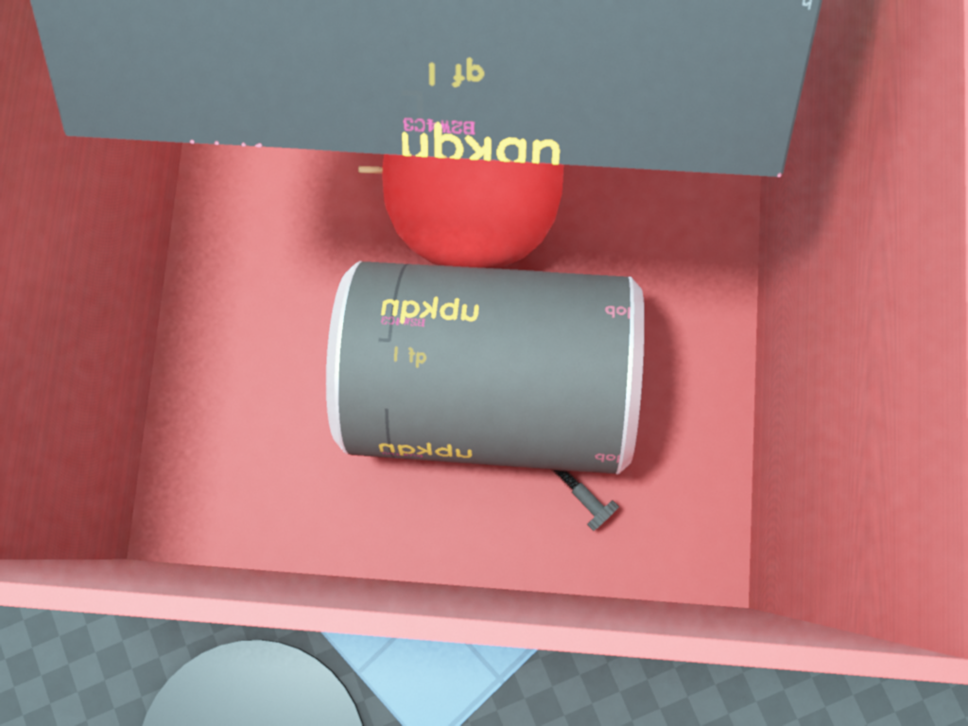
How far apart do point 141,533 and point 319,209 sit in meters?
0.155

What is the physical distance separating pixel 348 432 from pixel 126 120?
0.471ft

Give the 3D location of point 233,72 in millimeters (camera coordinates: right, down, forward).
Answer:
(-62, -72, 259)

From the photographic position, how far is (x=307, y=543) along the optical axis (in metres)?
0.426

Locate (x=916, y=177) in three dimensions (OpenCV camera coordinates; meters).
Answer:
(0.102, -0.044, 0.247)

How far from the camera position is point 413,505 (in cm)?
42.7

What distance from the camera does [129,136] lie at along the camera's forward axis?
273mm

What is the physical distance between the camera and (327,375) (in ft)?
1.211

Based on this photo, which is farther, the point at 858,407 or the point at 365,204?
the point at 365,204

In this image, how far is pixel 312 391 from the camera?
1.437 ft

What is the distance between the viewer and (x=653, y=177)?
44.7 cm

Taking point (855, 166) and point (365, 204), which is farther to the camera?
point (365, 204)

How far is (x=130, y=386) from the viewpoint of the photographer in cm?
42.2

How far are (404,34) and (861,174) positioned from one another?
0.441 ft

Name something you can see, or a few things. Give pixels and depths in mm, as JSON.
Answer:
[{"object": "can", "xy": [486, 366], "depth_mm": 361}]

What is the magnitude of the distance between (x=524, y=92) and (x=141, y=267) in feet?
0.743

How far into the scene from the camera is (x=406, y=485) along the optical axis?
429 mm
